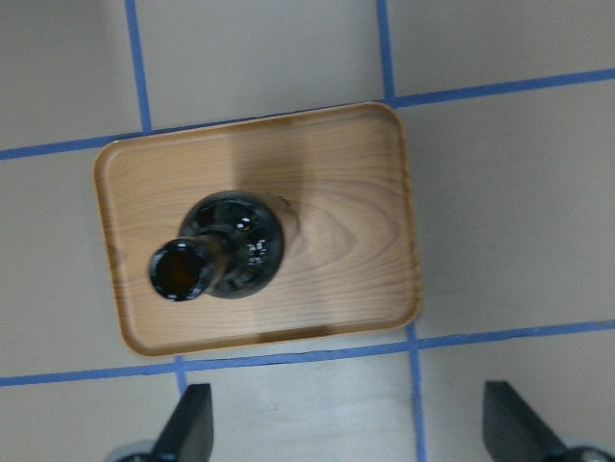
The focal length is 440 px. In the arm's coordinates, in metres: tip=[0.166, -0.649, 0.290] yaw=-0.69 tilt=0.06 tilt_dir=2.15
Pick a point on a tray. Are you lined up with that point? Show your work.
Tray: at (347, 278)
Going straight down, the gripper lands at: (340, 264)
Offset right in the image ≈ 0.007 m
Offset up in the image ≈ -0.015 m
Image right, in the arm's axes = (cos(yaw), sin(yaw)) = (cos(-0.69), sin(-0.69)) = (0.771, -0.637)
Image up, in the arm's axes = (-sin(yaw), cos(yaw)) = (0.637, 0.771)
Move = offset right · image right + offset up · image up = 0.007 · (0.771, -0.637) + (-0.015) · (0.637, 0.771) = (-0.004, -0.016) m
Target = tip + move = (0.166, -0.649) + (-0.004, -0.016) = (0.162, -0.665) m
Distance to move = √((-0.004)² + (-0.016)²) = 0.016 m
Lined up (within 0.02 m)? 0.016 < 0.02, so yes
